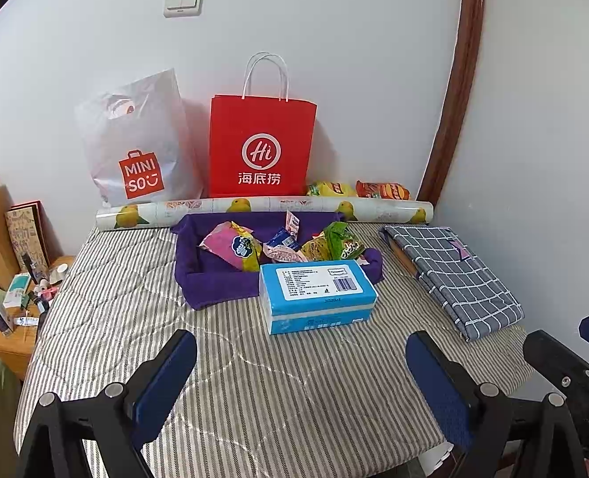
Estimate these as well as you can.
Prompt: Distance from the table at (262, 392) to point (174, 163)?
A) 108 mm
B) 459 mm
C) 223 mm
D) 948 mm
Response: B

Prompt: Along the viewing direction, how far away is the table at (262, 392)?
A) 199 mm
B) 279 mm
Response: B

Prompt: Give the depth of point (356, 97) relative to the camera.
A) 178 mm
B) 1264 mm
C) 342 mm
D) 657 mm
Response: D

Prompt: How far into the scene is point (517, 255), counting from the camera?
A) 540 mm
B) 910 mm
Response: A

